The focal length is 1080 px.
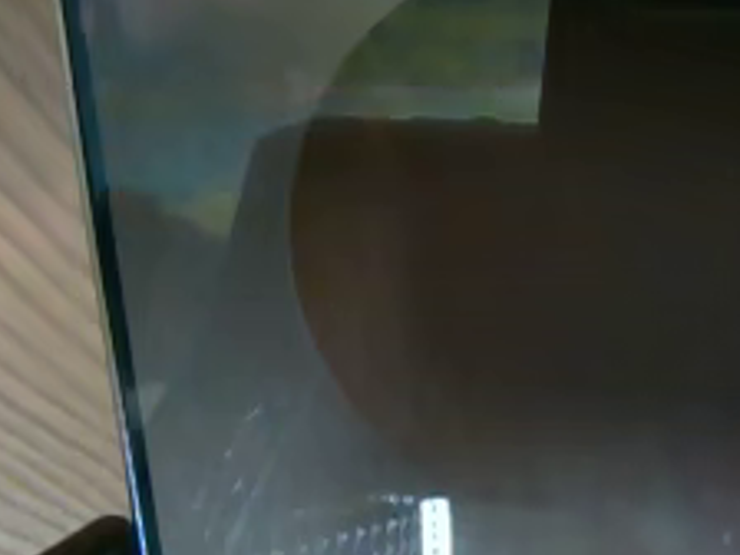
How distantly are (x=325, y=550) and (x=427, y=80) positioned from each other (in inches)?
1.62

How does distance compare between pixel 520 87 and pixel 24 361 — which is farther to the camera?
pixel 24 361

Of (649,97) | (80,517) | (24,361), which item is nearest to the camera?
(649,97)

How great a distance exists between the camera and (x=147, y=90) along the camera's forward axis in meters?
0.083

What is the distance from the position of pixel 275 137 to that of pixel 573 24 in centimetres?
2.4

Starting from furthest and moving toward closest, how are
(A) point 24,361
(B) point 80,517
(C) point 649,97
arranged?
1. (B) point 80,517
2. (A) point 24,361
3. (C) point 649,97

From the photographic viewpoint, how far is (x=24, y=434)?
0.199m

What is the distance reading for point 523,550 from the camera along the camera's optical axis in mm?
91

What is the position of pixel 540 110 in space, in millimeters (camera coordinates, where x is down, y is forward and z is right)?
(-12, 78, 13)

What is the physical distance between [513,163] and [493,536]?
0.032m

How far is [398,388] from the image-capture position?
0.088m

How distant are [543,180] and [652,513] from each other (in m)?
0.030

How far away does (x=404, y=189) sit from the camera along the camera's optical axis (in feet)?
0.269

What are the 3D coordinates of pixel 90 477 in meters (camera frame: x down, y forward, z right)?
(0.036, 0.214, -0.049)

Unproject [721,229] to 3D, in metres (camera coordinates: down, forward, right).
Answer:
(-0.004, 0.077, 0.026)

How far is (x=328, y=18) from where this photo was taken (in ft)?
0.258

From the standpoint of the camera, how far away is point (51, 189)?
0.171 meters

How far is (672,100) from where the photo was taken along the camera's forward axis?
75 mm

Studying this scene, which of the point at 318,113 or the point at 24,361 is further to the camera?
the point at 24,361

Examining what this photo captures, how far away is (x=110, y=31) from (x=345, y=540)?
45 millimetres

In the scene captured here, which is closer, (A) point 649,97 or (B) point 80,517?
(A) point 649,97

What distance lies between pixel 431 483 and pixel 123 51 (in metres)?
0.041

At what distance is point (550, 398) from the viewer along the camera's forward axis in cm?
8.5
